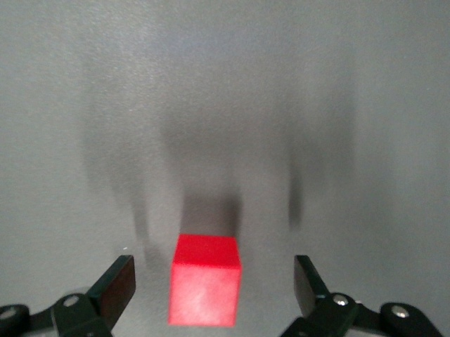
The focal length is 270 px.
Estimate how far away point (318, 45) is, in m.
0.150
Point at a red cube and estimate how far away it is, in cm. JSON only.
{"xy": [207, 268], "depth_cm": 13.3}
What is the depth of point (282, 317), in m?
0.182
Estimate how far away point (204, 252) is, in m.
0.146
